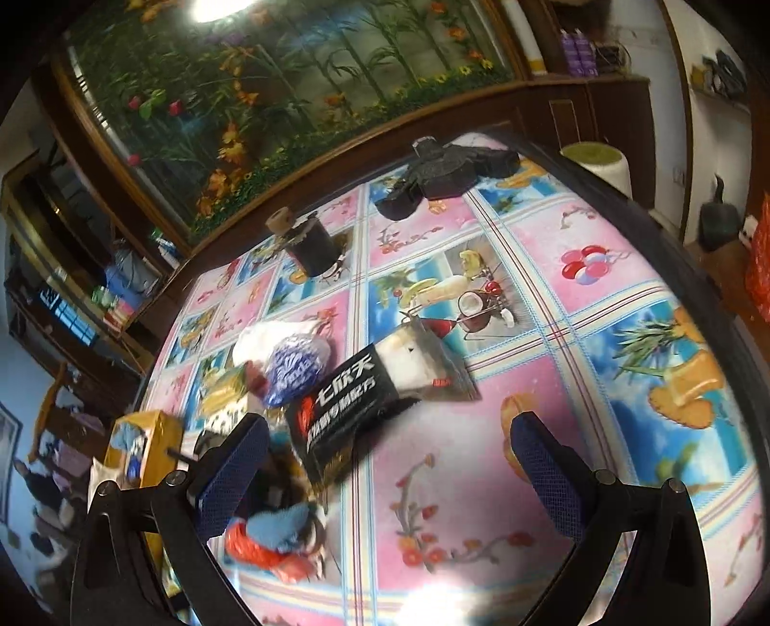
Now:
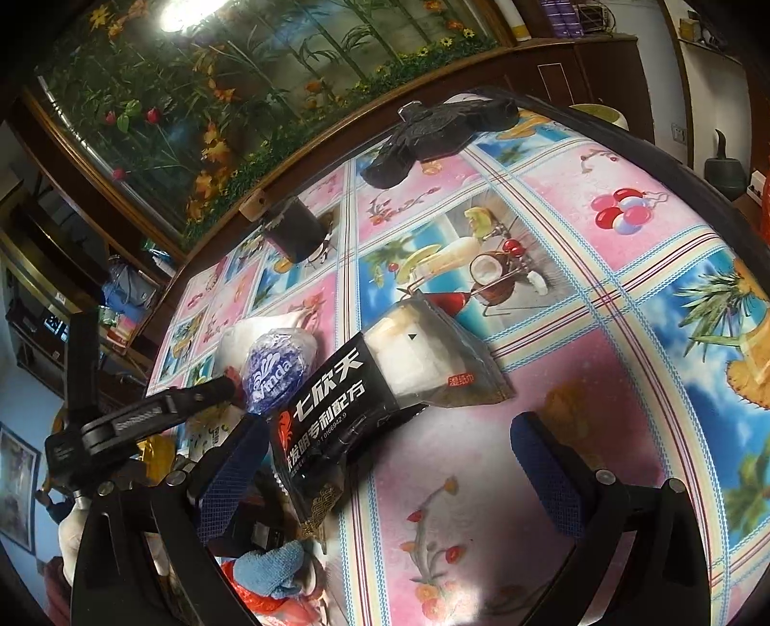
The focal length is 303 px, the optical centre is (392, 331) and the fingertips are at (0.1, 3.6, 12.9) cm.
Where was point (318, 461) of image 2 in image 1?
[334, 434]
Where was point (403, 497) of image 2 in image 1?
[393, 468]
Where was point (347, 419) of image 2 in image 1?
[360, 404]
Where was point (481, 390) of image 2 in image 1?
[455, 391]
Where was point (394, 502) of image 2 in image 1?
[386, 472]
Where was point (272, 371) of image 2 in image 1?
[295, 367]
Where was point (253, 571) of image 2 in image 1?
[264, 525]
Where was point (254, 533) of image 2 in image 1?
[268, 495]
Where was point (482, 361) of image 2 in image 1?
[459, 372]
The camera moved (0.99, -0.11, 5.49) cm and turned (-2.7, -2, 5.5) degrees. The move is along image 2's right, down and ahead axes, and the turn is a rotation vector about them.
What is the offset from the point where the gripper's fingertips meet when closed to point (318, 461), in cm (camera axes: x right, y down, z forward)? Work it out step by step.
Same point in image 1: (334, 434)
Lens distortion: too large to triangulate
Depth by eye ≈ 11.7 cm
Right of the camera ≈ -3.1 cm
Down from the camera ≈ 5.5 cm
Offset = (right, down, depth) - fingertips = (-3.1, 5.5, 11.7) - (0.1, 3.6, 12.9) = (-3.2, 1.9, -1.2) cm
Between the fingers? maybe
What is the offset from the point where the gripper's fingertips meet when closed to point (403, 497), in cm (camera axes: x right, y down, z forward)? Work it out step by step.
Same point in image 1: (393, 468)
Lens distortion: too large to triangulate
Depth by eye ≈ 13.3 cm
Right of the camera ≈ 0.5 cm
Down from the camera ≈ 8.1 cm
Offset = (right, down, depth) - fingertips = (0.5, 8.1, 13.3) - (0.1, 3.6, 12.9) = (0.4, 4.5, 0.4) cm
Between the fingers? no
